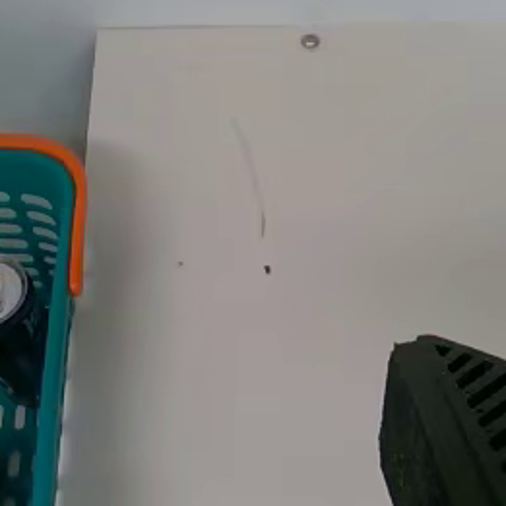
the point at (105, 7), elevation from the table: 2.4 cm
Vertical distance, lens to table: 44.3 cm
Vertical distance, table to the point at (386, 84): 0.0 cm
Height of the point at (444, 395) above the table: 34.4 cm
